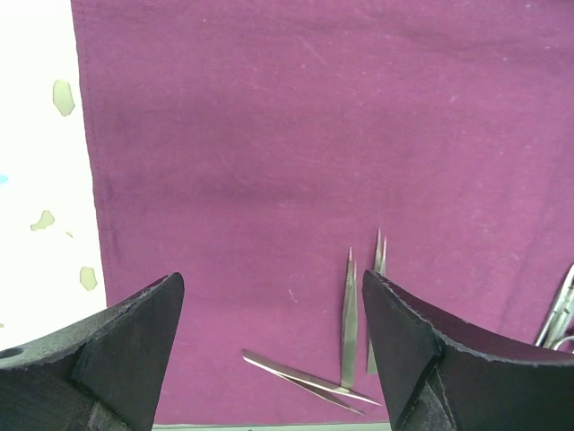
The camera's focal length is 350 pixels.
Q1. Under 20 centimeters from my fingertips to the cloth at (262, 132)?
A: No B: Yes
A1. B

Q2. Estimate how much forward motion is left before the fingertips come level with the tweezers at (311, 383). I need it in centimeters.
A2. 0.9 centimeters.

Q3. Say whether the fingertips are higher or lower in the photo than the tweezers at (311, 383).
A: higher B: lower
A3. A

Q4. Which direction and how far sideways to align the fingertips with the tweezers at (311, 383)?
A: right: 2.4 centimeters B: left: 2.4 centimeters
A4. A

